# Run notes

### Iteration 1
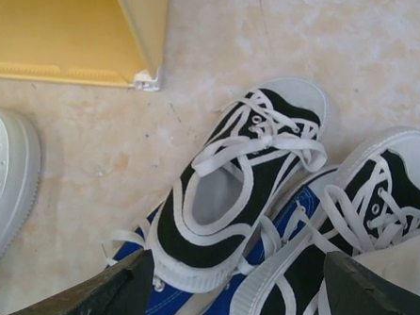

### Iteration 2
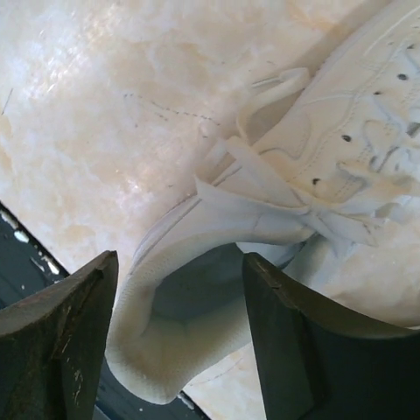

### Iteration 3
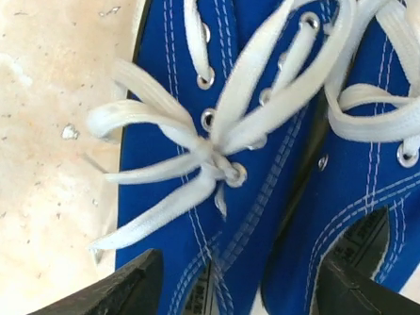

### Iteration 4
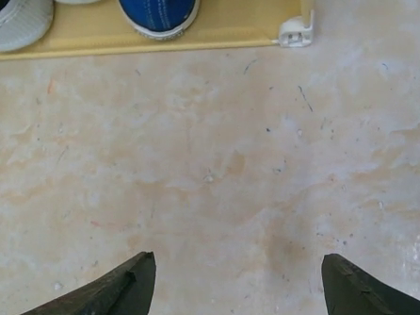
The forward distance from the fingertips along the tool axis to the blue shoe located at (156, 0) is 0.192 m.
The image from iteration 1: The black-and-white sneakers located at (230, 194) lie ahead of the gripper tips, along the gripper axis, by 0.098 m.
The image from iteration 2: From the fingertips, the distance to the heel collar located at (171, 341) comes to 0.052 m.
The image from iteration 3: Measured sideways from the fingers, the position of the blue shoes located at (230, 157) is 0.003 m left.
